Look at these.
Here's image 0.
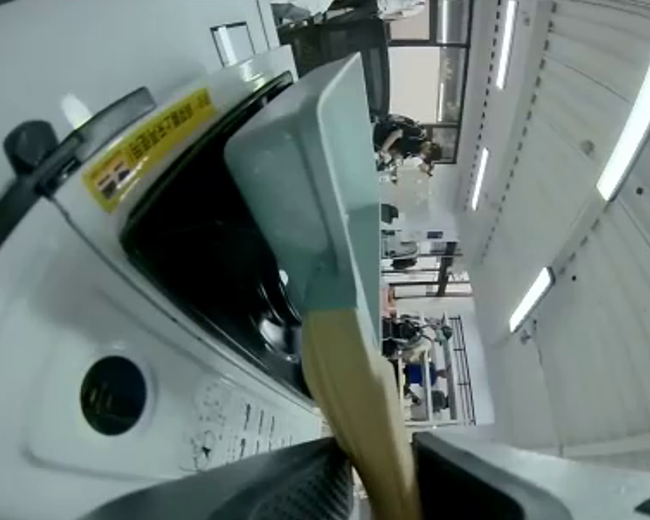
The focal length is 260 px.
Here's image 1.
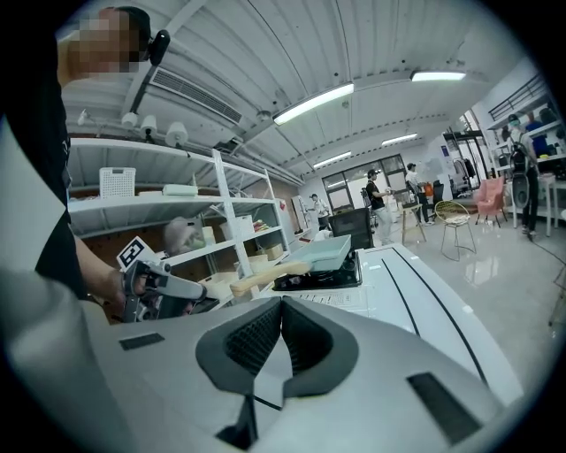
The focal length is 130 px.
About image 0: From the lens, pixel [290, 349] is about 0.6 feet away.
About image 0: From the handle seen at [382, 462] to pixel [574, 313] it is 10.4 feet.
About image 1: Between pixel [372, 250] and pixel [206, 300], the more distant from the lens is pixel [206, 300].
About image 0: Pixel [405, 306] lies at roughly 15.0 feet from the camera.
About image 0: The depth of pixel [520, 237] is 10.6 feet.
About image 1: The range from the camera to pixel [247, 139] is 6.9 feet.
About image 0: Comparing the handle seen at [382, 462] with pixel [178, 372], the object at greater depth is pixel [178, 372].
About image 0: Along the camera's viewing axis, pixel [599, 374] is 4.6 feet out.
